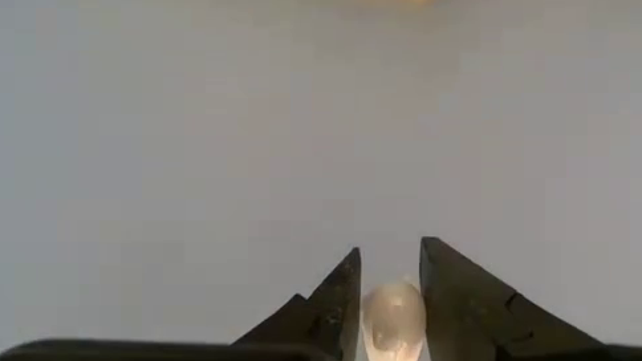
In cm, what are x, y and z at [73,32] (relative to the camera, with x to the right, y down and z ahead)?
(-10.4, -6.2, 18.3)

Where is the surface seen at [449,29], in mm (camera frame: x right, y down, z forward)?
(61, -72, 204)

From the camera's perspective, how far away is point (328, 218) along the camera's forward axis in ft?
0.601

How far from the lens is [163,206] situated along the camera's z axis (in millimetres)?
176

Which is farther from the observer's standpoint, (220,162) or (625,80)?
(625,80)

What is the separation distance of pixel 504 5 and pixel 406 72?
64 mm

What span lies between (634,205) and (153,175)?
0.222 metres

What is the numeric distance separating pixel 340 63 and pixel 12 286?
0.523 ft

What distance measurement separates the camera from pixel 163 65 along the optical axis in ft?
0.608

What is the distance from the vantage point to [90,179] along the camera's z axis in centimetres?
17.5

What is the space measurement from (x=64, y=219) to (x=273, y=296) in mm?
88

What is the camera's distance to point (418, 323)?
0.291 ft

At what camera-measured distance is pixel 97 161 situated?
0.578ft

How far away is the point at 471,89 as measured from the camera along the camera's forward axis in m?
0.201

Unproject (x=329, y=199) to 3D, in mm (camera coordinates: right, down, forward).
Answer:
(4, 8, 184)

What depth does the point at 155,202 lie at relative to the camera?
0.176 m

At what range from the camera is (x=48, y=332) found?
0.538ft

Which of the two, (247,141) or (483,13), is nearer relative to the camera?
(247,141)

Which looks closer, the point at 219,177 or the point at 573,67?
the point at 219,177

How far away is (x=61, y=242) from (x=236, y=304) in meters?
0.072

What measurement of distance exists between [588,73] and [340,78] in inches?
4.97
